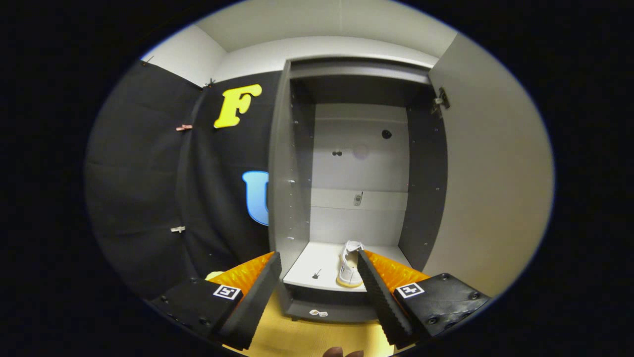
Input: Of pixel (324, 108) and pixel (313, 306), is the latter farther from the camera? (Y/N)
Output: N.
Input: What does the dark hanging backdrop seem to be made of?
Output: It seems to be made of black fabric.
Input: I want to know how far the cabinet at (291, 164) is from the camera. Use inches.
Output: 15.0
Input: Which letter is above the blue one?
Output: the yellow F
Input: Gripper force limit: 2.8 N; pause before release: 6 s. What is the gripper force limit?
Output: 2.8 N
Input: Which one is deeper in the image, pixel (422, 95) or pixel (375, 133)?
Output: pixel (375, 133)
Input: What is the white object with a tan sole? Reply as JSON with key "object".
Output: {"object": "shoe"}
Input: Which is the more faraway one, pixel (399, 220) or the spot at (440, 101)?
Output: pixel (399, 220)
